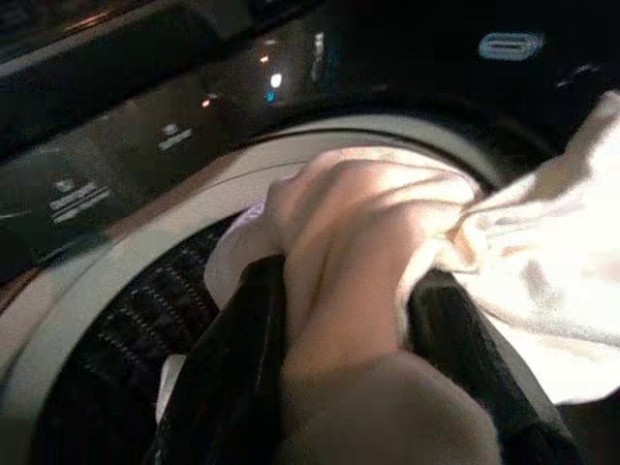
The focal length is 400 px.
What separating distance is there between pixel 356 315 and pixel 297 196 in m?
0.045

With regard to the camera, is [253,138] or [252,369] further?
[253,138]

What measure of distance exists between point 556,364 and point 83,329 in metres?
0.408

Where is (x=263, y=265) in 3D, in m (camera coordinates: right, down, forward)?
(-0.011, 0.007, 0.083)

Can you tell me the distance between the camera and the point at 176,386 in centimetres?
6.2

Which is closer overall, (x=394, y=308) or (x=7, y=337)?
(x=394, y=308)

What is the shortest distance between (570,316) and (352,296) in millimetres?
51

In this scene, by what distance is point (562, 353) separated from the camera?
8.6cm

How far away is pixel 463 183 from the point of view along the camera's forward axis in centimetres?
9.2

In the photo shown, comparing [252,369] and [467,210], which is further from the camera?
[467,210]

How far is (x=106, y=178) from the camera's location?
0.294 meters

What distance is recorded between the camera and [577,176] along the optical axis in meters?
0.087

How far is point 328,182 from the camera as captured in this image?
9.5cm

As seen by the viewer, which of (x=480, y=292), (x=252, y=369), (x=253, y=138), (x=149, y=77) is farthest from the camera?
(x=253, y=138)

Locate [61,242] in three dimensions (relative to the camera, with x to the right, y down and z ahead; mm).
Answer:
(-198, 9, 306)

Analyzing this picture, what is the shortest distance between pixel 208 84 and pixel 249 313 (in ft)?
0.883

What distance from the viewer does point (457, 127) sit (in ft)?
1.096

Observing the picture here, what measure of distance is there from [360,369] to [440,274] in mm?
26

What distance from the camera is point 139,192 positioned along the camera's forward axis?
0.318 meters

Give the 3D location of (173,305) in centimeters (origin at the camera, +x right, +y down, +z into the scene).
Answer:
(-17.0, 9.1, 47.8)

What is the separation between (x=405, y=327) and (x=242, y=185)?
34.4 centimetres

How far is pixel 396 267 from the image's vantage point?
69 millimetres

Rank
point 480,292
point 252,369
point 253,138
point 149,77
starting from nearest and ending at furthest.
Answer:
point 252,369
point 480,292
point 149,77
point 253,138
